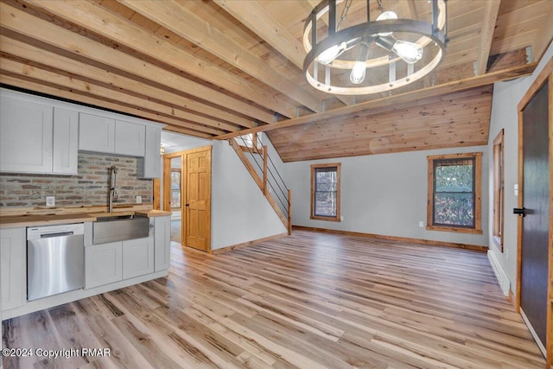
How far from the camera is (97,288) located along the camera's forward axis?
3088mm

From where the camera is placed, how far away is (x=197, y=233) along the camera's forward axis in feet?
17.6

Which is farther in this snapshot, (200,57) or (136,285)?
(136,285)

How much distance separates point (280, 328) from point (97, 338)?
161 centimetres

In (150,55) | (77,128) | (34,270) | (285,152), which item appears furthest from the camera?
(285,152)

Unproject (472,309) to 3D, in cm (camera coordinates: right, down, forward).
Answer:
(209, 134, 270)

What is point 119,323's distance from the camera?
244 cm

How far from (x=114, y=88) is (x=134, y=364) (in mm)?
2778

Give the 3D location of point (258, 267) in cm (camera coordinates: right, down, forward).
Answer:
(-29, 136, 414)

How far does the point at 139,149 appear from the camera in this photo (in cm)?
382

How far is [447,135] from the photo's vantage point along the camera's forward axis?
5227mm

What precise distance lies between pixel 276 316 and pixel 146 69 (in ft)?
9.17

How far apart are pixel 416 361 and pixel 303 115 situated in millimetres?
3225

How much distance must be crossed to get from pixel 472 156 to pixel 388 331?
479cm

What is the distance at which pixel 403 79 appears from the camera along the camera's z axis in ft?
5.15

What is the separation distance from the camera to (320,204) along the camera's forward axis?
7660mm

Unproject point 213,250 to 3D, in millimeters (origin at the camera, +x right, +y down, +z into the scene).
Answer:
(-1230, 1290, 4969)

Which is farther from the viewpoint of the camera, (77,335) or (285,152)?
(285,152)

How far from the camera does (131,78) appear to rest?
274cm

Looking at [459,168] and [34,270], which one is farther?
[459,168]

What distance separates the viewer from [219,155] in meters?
5.23

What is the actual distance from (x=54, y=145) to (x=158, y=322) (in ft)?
8.00

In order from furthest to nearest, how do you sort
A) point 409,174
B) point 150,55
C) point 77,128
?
point 409,174
point 77,128
point 150,55
